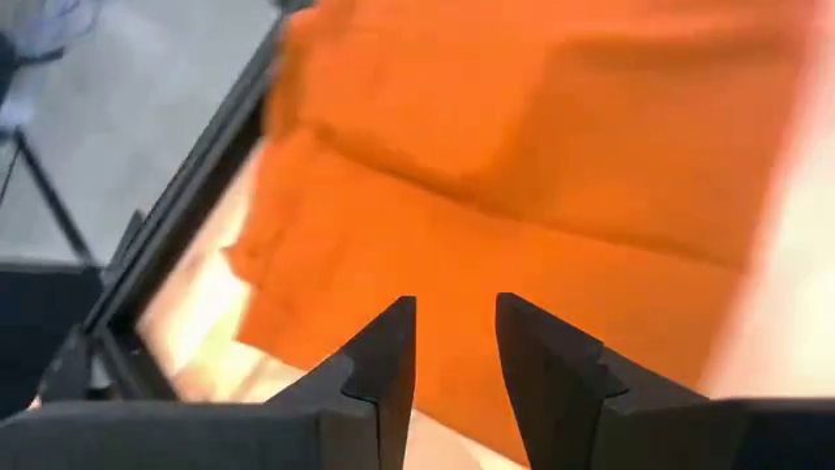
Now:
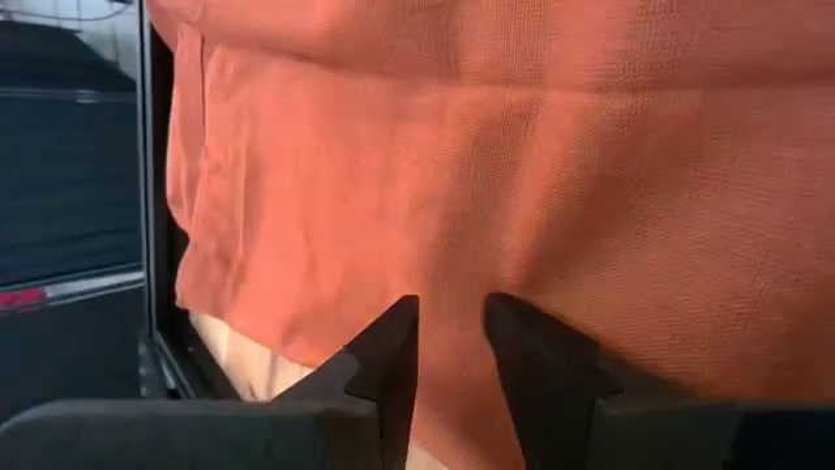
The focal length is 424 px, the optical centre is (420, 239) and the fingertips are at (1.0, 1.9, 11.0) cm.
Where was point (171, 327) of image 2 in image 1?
[122, 326]
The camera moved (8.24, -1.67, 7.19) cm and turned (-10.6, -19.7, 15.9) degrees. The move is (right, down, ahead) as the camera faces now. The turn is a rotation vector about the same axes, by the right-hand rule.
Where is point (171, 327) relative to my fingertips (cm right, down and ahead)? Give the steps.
In image 1: (122, 326)
Lens distortion: small
With the camera's turn undone = (122, 326) rotated by (10.6, 19.7, -15.9) degrees = (325, 287)
Shift in x = 325 - 171 = 154 px
Pixels from centre = 325 - 420 = -95 px
Depth = (focal length × move right - pixels from centre × move ahead) / shift = (424 × 8.24 - (-95) × 7.19) / 154 = (3493.76 - (-683.05)) / 154 = 4176.81 / 154 = 27.1 cm
Right of the camera ≈ -16.1 cm
Down from the camera ≈ 5.7 cm
Offset = (right, down, depth) - fingertips = (-16.1, 5.7, 27.1) - (1.0, 1.9, 11.0) = (-17.1, 3.8, 16.1) cm
If I closed now, would that point be between the fingertips? no
